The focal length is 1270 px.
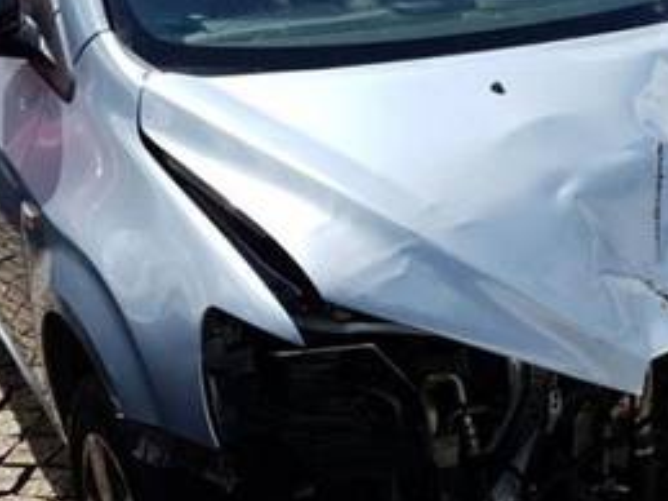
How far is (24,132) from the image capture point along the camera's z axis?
111 inches

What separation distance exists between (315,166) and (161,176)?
1.05ft

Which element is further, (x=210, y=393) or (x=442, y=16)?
(x=442, y=16)

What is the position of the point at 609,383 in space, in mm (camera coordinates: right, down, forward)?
(406, 195, 1849)

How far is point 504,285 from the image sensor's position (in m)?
1.91

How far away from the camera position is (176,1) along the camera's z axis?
8.63ft

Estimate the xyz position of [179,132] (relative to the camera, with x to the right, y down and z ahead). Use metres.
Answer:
(-0.27, -0.21, 2.29)

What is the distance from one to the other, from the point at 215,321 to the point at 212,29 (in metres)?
0.76

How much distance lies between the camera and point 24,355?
315cm

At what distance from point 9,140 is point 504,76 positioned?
1.17 metres

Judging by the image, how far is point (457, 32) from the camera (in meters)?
2.62

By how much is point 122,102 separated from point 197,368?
2.03ft

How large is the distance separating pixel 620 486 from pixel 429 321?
0.61 metres

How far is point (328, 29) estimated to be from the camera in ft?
8.53

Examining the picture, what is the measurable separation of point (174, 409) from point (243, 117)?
522 mm

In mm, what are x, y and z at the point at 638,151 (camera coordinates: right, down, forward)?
(522, -170, 2157)

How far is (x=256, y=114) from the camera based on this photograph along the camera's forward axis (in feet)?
7.38

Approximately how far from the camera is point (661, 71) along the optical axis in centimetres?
239

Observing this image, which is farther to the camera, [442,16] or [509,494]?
[442,16]

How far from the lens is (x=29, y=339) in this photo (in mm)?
2998
